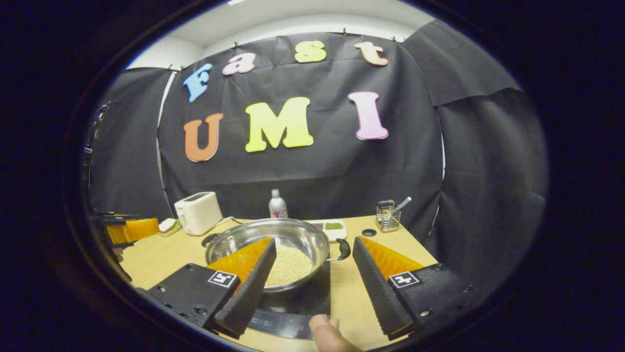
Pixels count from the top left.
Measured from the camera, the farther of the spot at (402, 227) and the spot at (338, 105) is the spot at (338, 105).
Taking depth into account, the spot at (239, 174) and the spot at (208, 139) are 31.6 cm apart.
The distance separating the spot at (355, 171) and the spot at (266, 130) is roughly 51.9 cm.
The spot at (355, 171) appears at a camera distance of 74.8 cm.
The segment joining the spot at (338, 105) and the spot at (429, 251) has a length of 112.7 cm.
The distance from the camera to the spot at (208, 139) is 72.5 cm.
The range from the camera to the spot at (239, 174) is 78.4 cm.
